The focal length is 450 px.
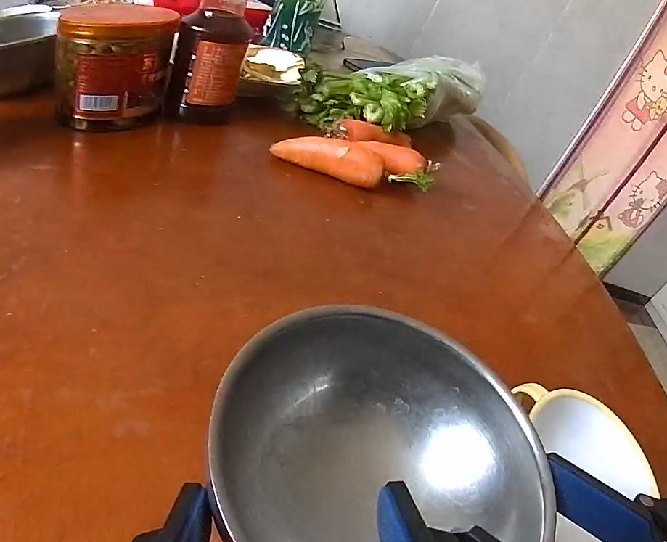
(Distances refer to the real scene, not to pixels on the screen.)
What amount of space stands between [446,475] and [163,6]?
593 mm

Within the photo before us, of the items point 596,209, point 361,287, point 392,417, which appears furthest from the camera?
point 596,209

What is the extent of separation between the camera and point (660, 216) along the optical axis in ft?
6.380

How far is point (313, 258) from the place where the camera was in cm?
27.8

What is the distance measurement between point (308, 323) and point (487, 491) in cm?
9.2

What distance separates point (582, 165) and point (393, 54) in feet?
3.548

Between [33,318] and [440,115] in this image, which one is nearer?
[33,318]

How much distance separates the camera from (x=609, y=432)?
0.203m

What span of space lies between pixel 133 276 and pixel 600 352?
1.221ft

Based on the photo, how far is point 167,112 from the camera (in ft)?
1.185

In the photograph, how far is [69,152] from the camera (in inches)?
11.24

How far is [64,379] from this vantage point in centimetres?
16.2

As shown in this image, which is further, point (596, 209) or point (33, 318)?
point (596, 209)

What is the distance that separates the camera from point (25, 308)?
18.0 centimetres

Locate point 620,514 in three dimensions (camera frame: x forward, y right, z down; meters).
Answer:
(0.116, 0.105, 0.077)

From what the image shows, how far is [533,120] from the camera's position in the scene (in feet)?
4.584

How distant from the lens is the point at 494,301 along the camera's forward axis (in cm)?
32.4

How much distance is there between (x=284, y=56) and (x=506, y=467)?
1.704 ft

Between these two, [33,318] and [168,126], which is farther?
[168,126]

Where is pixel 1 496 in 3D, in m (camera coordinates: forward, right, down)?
(0.115, -0.124, 0.076)

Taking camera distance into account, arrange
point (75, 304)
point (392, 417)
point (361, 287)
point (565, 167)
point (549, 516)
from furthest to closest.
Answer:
point (565, 167) > point (361, 287) > point (75, 304) > point (392, 417) > point (549, 516)

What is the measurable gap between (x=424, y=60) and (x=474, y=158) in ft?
0.617

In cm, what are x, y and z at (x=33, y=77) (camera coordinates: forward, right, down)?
(33.4, -27.6, -20.9)
